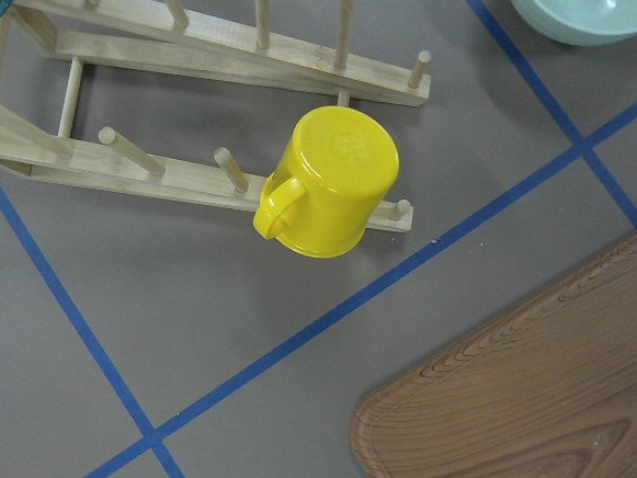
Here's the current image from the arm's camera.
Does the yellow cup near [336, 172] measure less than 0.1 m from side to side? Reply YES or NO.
YES

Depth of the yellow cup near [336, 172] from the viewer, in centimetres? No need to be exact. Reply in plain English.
The z-distance from the camera to the yellow cup near [336, 172] is 28 cm.

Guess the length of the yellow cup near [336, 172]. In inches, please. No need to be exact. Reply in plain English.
The span of the yellow cup near [336, 172] along its longest direction is 4 in.

